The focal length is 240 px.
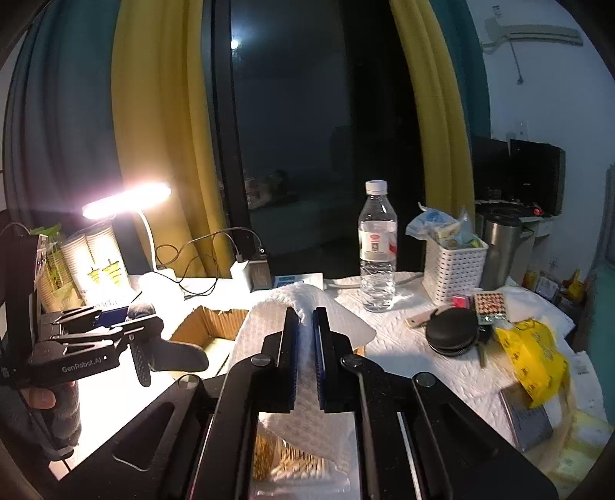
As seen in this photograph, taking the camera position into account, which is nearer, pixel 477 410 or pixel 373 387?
pixel 373 387

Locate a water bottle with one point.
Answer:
(377, 246)

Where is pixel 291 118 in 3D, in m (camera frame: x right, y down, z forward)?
(-0.044, -0.473, 0.751)

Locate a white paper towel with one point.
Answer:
[346,325]

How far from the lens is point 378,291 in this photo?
389 mm

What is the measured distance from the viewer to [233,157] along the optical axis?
752mm

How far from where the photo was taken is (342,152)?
2.695 feet

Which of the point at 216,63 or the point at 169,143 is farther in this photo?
the point at 216,63

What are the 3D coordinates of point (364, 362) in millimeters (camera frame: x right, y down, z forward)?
(22, 41, 79)

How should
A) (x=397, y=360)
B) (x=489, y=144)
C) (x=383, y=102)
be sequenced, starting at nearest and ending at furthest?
1. (x=397, y=360)
2. (x=383, y=102)
3. (x=489, y=144)

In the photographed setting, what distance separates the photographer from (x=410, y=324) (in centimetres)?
34.7

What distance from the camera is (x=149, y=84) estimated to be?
399 millimetres

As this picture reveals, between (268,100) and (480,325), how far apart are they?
876 mm

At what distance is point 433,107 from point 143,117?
0.96 metres

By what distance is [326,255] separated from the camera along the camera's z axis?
973mm

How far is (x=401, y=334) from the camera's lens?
13.42 inches

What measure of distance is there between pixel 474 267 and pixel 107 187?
3.096 ft

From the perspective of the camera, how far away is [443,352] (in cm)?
26.7

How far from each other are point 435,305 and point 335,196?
59.9cm
